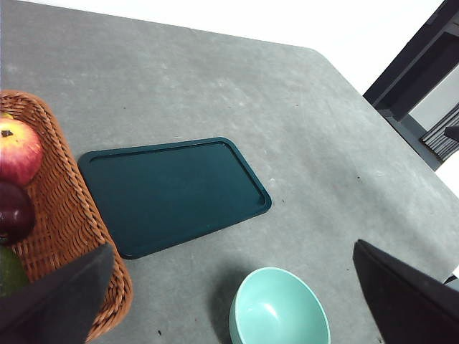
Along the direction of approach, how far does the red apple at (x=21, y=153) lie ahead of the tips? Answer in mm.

201 millimetres forward.

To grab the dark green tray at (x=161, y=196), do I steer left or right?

Left.

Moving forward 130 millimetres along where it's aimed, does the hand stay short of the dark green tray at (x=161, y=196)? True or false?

true

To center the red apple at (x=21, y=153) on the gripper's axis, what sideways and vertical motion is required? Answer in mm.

To line the gripper up with the red apple at (x=21, y=153) in its own frame, it should move 209 millimetres left and 24 millimetres down.

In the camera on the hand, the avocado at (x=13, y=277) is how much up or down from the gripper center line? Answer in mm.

Should be 103 millimetres down.

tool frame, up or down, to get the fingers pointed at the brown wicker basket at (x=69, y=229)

Go down.

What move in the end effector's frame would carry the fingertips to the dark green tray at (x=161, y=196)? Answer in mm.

It's 101 millimetres left, 115 millimetres down and 298 millimetres forward.

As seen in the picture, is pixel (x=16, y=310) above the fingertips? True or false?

False.

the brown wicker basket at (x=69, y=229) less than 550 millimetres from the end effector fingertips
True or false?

true

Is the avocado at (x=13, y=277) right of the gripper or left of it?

Left, I think.

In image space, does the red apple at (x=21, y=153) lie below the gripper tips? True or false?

False.

